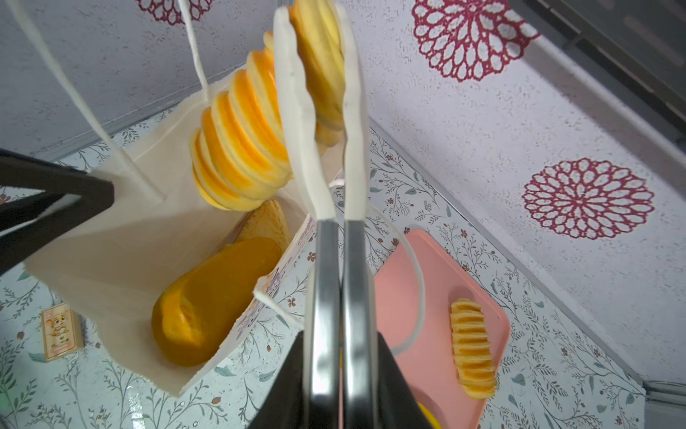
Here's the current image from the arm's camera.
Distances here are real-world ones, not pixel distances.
Prompt: How far is pixel (483, 137) from pixel (408, 368)?
Response: 17.2 inches.

Prompt: Estimate the camera's range to pixel (539, 317).
Response: 20.6 inches.

Prompt: What depth would a depth sensor at the camera report for pixel (483, 137)?
Response: 19.2 inches.

Prompt: From where this photo was taken, how far away is pixel (526, 153)?
Response: 17.9 inches.

Prompt: What's the range from the camera to pixel (562, 148)?
Response: 16.3 inches.

